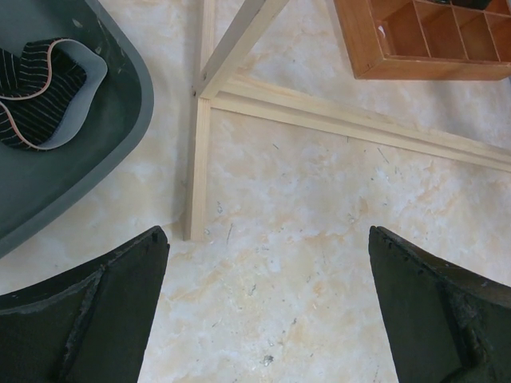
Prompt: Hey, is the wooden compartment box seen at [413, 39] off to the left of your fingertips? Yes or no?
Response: no

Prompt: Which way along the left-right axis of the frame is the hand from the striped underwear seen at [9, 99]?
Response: right

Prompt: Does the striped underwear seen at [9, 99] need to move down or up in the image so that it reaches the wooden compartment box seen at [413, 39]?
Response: up

